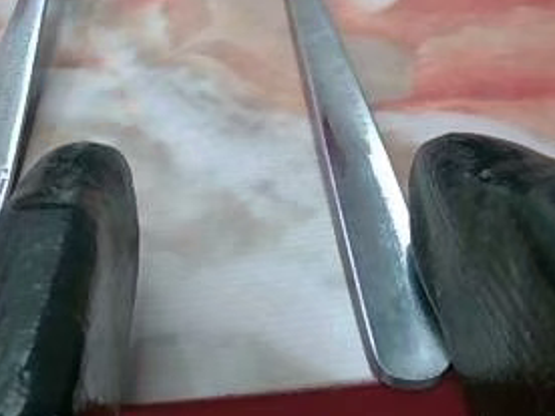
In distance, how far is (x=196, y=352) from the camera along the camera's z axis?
10.3 centimetres

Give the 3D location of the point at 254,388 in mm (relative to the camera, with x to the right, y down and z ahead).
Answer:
(-3, 22, 97)

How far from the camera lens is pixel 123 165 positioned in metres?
0.10

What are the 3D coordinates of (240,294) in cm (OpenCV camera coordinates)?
(-0.5, 1.2, 11.1)

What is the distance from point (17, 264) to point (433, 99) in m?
0.09

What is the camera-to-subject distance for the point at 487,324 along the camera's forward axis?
86 mm

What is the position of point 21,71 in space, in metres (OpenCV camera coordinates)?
(-0.049, -0.026, 0.152)

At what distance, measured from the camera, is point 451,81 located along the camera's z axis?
146 millimetres

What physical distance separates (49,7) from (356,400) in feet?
0.41

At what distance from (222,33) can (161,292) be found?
69 mm

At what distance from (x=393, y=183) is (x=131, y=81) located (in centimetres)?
6.0

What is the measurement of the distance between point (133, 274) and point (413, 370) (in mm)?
38

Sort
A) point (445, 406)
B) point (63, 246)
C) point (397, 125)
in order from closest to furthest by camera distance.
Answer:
1. point (63, 246)
2. point (445, 406)
3. point (397, 125)

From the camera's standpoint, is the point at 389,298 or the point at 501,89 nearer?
the point at 389,298

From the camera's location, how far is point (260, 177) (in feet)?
0.43

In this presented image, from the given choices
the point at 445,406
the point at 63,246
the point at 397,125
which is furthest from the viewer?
the point at 397,125

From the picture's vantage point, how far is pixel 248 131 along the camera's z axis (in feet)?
0.46

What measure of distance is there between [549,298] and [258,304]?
48mm

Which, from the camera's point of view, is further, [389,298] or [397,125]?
[397,125]

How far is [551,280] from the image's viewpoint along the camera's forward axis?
0.07 meters

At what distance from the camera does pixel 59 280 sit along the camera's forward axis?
6.3cm

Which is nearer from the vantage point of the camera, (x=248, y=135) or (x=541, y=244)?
(x=541, y=244)

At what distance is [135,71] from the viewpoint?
15.8 cm
